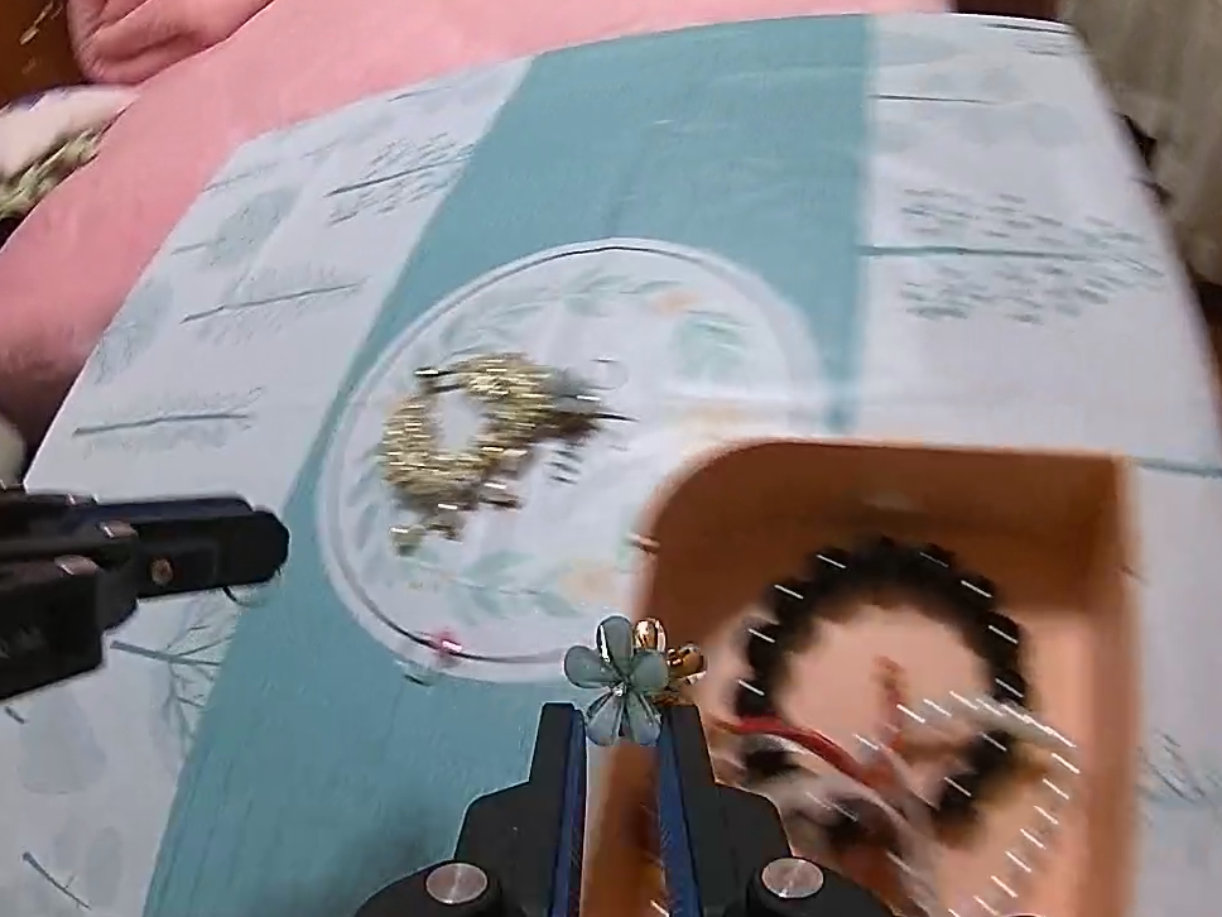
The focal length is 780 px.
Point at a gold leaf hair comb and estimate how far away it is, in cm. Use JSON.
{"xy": [471, 433], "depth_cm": 30.8}
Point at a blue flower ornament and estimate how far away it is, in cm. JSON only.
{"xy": [616, 680], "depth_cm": 13.6}
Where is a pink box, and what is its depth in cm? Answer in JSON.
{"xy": [1115, 534], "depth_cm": 17.6}
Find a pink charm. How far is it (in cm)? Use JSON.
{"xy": [441, 644], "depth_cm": 26.8}
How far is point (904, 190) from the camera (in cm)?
30.6
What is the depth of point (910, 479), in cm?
20.4
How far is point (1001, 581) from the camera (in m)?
0.213
